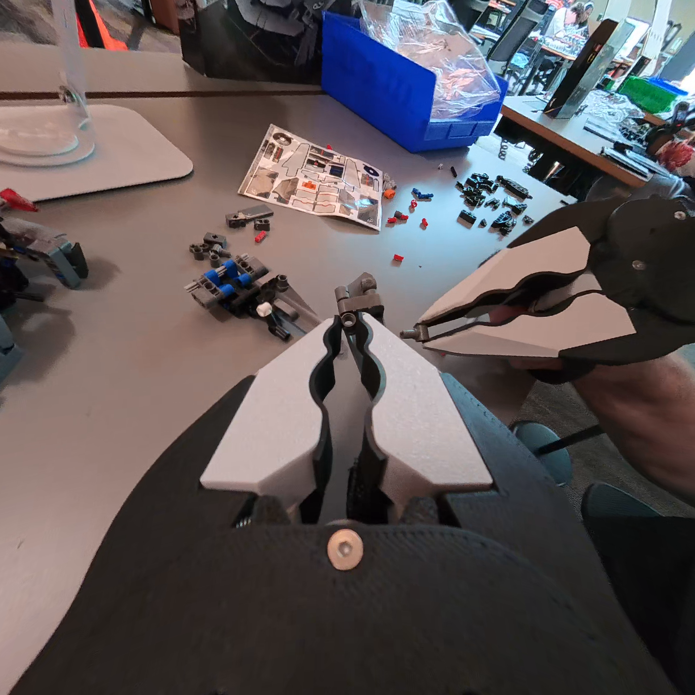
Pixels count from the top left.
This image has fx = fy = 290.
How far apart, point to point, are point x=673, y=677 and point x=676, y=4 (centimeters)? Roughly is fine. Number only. 793
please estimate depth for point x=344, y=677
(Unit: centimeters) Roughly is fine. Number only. 4
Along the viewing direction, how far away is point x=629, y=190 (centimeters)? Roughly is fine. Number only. 125
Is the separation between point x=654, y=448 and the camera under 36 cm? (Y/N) Y.
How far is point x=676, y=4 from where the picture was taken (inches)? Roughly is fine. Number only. 165
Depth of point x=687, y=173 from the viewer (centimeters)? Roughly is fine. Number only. 130
